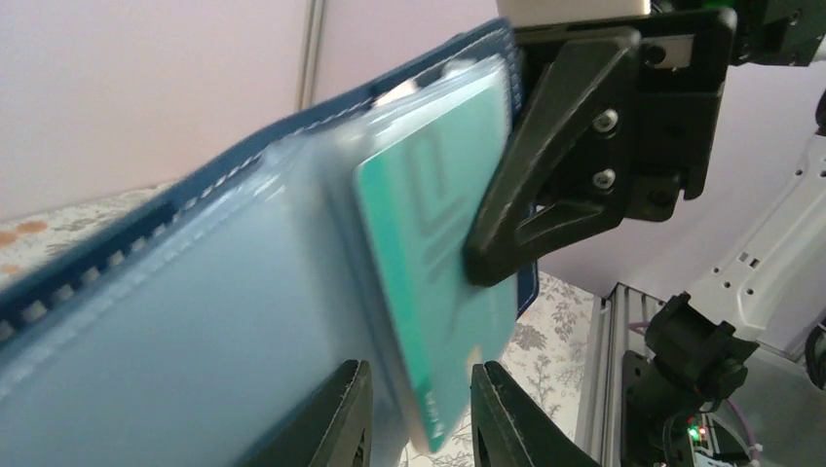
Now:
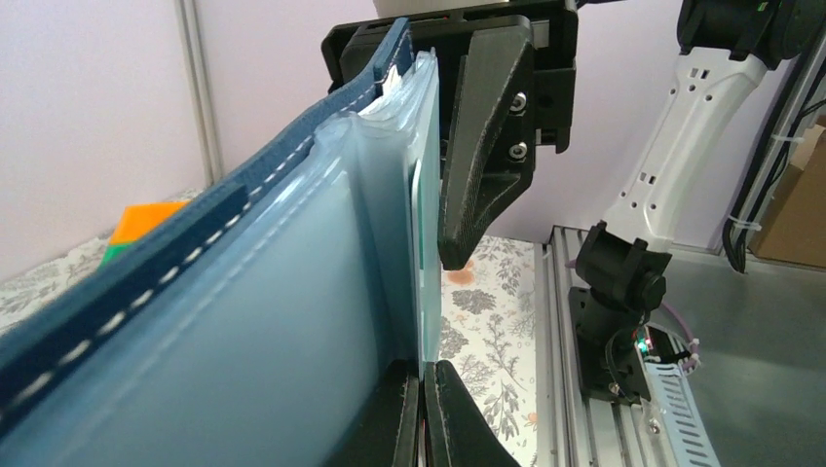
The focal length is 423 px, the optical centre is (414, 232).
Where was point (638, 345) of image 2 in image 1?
[690, 432]
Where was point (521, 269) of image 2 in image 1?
[577, 317]
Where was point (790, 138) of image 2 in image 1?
out of view
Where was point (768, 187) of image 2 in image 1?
out of view
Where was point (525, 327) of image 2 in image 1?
[572, 377]
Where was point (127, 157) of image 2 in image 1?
[229, 112]
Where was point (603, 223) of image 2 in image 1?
[686, 295]
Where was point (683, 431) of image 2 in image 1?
out of view
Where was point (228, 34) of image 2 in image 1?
[348, 21]
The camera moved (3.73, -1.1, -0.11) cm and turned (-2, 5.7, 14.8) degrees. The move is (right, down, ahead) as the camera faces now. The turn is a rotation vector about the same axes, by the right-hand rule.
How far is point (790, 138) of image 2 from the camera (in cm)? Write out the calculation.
Match in image 1: out of view, so can't triangulate
Depth by eye: about 62.3 cm
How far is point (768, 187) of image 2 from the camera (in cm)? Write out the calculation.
Match in image 1: out of view, so can't triangulate
Depth by eye: about 66.5 cm
